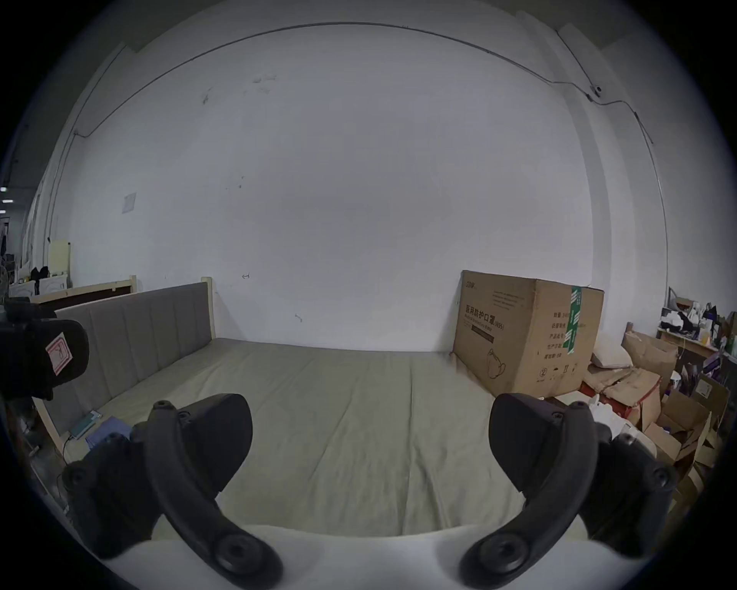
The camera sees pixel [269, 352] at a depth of 1.056 meters.
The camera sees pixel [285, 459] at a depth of 0.417 meters.
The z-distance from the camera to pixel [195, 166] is 0.985 meters.
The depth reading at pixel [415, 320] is 1.209 meters.
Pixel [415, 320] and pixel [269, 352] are 0.825 meters apart.
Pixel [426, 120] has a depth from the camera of 1.027 meters.
